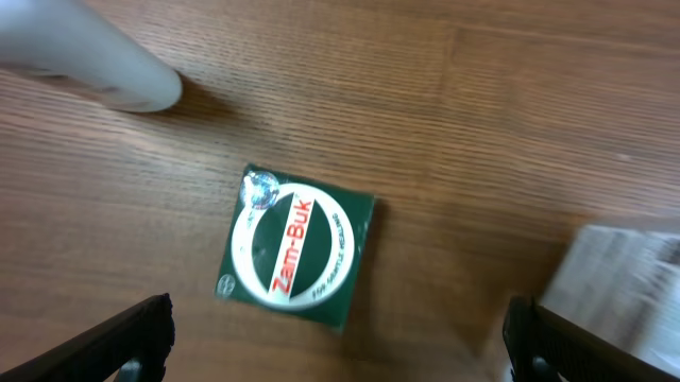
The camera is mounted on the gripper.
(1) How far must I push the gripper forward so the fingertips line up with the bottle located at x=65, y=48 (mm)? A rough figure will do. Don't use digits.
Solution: forty-seven millimetres
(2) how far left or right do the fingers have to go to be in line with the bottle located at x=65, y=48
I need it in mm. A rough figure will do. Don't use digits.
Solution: eighty-seven millimetres left
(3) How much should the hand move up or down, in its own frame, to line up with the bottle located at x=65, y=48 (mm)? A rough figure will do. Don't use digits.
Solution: sixty-six millimetres up
